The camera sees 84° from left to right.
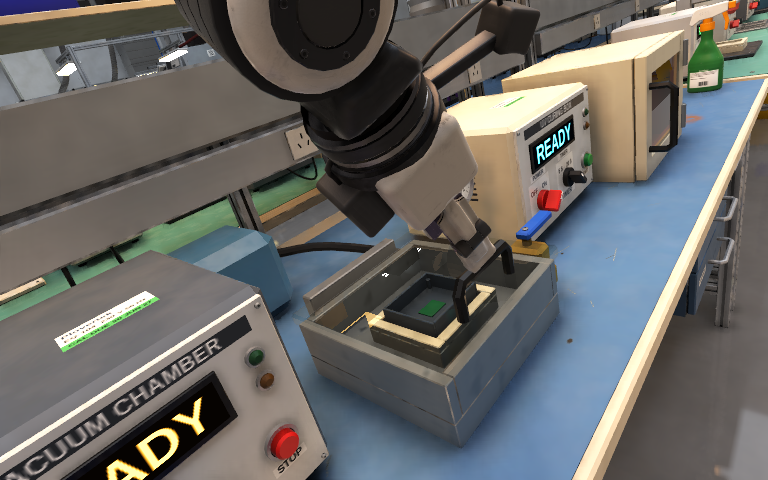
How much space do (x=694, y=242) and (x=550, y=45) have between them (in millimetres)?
1375

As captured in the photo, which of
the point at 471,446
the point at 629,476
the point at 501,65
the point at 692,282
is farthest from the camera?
the point at 501,65

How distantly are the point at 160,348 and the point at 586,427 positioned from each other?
34.7 centimetres

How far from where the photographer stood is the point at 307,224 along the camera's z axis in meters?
3.724

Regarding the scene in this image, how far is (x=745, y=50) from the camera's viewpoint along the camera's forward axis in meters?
1.515

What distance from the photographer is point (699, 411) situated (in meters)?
1.267

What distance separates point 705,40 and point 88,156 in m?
1.508

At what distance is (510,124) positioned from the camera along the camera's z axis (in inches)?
23.02

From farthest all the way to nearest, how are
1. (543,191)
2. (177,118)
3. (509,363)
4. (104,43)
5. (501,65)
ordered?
(104,43)
(501,65)
(177,118)
(543,191)
(509,363)

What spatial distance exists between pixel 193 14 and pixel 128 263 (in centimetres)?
38.2

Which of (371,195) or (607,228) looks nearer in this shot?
(371,195)

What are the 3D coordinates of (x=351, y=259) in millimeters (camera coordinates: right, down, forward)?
(-61, 37, 802)

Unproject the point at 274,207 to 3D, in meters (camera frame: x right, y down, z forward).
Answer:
(-0.326, -0.097, 1.267)

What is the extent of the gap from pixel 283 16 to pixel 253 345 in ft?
0.822

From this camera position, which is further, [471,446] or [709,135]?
[709,135]

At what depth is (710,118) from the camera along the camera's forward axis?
1006mm

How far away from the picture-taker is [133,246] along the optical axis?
1.271m

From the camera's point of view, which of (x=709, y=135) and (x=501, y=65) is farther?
(x=501, y=65)

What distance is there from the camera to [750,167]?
8.500ft

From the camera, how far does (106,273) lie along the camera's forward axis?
0.440 meters

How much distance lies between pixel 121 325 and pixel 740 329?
189.3cm

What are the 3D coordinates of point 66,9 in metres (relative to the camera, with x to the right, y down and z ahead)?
(-0.610, -0.443, 0.818)

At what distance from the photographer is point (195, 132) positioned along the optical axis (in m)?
0.825
